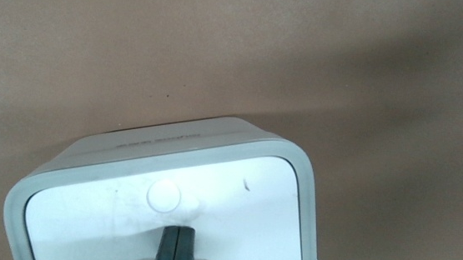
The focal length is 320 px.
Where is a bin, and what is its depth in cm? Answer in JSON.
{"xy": [163, 202], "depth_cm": 15.1}
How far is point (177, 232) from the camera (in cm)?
15.5
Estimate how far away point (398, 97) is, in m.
0.28
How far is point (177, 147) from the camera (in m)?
0.16
